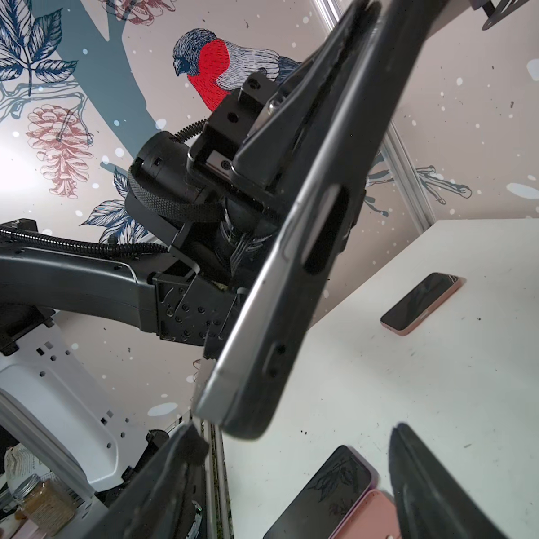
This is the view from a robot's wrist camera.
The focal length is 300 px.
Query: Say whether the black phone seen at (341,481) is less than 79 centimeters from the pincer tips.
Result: yes
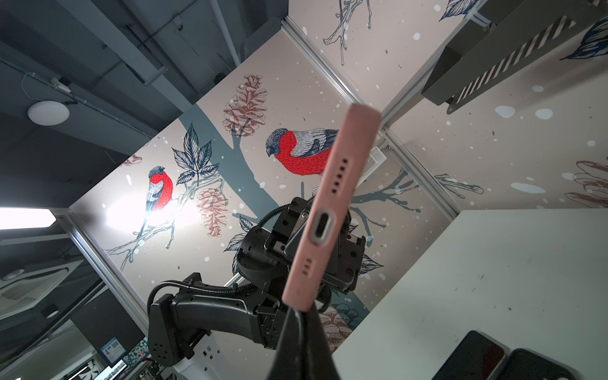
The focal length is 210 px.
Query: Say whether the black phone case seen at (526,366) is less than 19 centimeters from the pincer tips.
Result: no
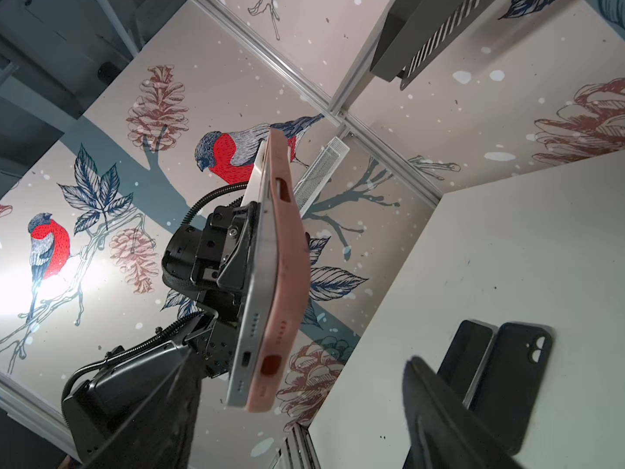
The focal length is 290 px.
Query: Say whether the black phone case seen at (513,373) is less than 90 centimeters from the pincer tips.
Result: yes
